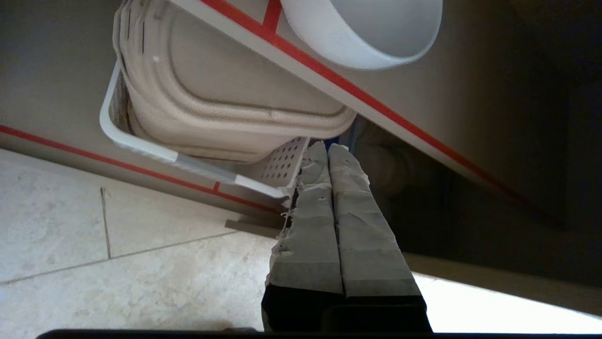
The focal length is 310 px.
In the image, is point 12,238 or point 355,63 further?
point 12,238

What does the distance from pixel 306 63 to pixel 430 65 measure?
150 mm

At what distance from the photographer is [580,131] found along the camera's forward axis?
0.51m

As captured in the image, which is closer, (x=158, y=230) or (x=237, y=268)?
(x=158, y=230)

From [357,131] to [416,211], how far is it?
0.21m

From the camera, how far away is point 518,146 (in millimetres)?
403

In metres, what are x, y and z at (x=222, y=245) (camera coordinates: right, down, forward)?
(-0.173, 0.156, 0.667)

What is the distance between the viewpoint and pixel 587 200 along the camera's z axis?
0.48 metres

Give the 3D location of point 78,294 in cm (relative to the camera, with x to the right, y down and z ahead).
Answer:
(-38.2, 20.5, 51.6)

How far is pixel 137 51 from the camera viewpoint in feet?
0.80

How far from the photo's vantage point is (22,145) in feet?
1.39

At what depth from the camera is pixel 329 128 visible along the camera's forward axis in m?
0.34

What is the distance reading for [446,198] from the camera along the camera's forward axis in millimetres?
617

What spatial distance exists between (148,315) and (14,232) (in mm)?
259

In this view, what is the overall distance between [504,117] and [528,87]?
10.0 cm

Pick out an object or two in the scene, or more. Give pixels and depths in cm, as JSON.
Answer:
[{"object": "basket", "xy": [155, 150], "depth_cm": 34.5}]

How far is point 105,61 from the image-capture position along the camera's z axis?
1.580ft

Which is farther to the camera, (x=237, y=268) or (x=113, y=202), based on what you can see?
(x=237, y=268)
